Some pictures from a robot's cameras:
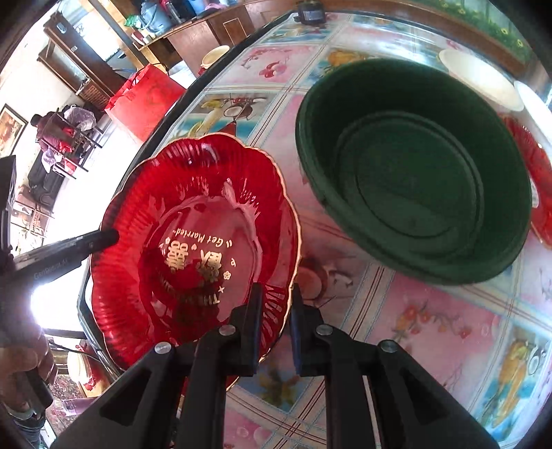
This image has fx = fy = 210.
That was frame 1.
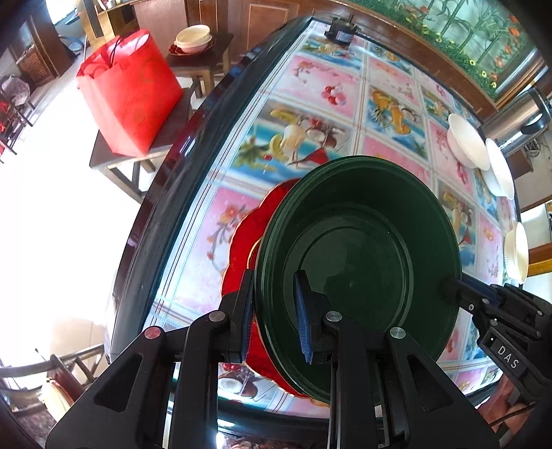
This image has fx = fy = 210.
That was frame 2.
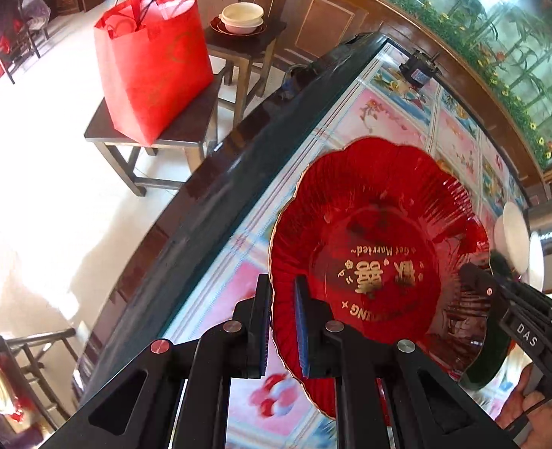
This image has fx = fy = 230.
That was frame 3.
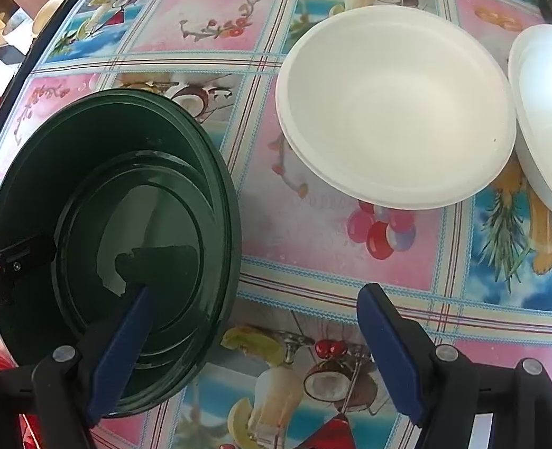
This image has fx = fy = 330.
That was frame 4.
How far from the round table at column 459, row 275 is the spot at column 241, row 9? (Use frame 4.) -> 26.6 cm.
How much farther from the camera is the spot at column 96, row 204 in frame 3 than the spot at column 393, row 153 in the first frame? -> 65.6 cm.
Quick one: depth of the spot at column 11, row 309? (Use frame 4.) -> 15.0 cm.
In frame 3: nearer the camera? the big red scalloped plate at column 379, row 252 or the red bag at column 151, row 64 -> The big red scalloped plate.
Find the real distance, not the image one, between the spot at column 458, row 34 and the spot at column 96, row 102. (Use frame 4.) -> 21.5 cm.
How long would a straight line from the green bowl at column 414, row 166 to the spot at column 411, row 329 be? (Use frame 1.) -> 12.9 cm.
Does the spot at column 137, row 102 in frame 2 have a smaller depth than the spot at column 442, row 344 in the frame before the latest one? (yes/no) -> No.
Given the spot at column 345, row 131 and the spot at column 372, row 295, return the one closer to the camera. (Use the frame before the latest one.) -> The spot at column 372, row 295.
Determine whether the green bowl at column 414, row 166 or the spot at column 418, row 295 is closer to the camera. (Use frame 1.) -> The spot at column 418, row 295.
